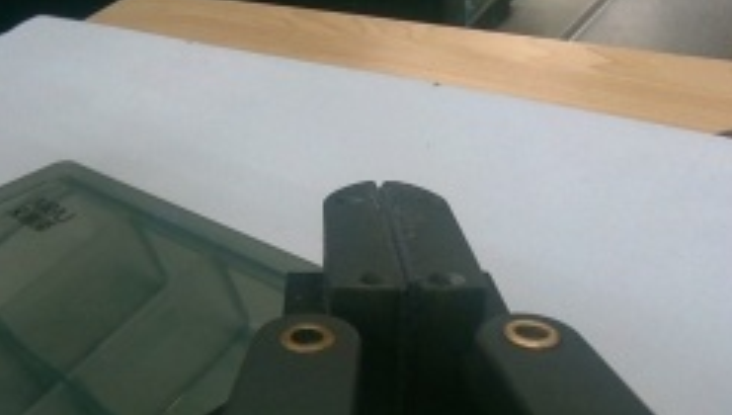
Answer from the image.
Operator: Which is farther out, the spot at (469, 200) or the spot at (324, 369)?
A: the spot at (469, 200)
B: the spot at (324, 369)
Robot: A
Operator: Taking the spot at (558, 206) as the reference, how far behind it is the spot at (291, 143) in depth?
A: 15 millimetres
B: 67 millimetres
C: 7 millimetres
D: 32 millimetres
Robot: B
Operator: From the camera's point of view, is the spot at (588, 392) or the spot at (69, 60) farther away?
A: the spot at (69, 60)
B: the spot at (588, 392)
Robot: A
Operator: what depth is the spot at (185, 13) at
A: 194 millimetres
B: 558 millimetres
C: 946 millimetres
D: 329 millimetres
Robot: B
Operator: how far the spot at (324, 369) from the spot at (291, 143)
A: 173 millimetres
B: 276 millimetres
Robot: B
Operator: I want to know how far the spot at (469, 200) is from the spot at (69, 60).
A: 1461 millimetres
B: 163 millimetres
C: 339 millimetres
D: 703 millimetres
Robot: C
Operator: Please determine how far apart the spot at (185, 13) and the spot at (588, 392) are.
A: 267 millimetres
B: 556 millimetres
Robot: B
